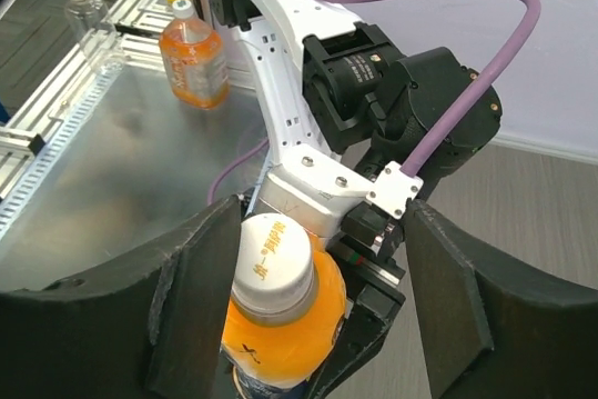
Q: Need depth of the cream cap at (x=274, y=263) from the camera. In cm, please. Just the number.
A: 14.2
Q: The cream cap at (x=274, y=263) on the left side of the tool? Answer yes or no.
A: Yes
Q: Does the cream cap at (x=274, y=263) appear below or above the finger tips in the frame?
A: Below
